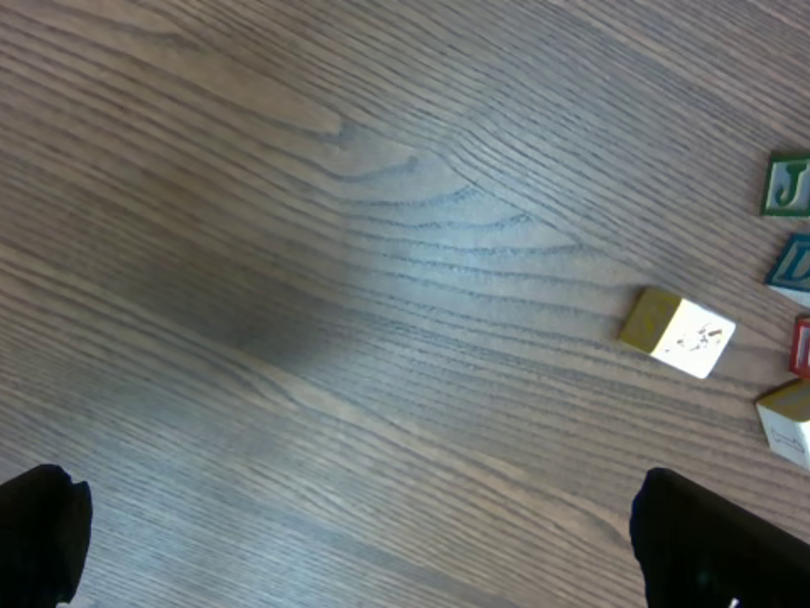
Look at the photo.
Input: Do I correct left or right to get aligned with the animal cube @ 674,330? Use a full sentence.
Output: Relative to the gripper, the animal cube @ 674,330 is on the right.
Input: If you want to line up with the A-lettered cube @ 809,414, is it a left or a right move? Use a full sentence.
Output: Relative to my fingers, the A-lettered cube @ 809,414 is on my right.
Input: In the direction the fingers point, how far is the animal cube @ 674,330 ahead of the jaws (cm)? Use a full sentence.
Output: Along where the gripper points, the separation between its tips and the animal cube @ 674,330 is 15.0 cm.
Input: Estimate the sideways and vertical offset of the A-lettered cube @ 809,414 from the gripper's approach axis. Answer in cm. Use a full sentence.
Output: In the gripper frame, pointing the fingers straight at the A-lettered cube @ 809,414 calls for a shift of 23.1 cm right and 9.4 cm down.
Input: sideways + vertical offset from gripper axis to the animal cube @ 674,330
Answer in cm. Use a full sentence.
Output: To center the animal cube @ 674,330 on the tool axis, the gripper moves 15.4 cm right and 4.9 cm down.
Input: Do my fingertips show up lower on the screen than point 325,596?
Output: No.
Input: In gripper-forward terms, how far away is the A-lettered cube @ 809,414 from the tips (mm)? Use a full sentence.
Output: Moving straight along its axis, the tool tip reaches the level of the A-lettered cube @ 809,414 after 146 mm.
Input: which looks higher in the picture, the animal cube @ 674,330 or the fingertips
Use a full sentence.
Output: In the picture, the animal cube @ 674,330 appears higher than the fingertips.
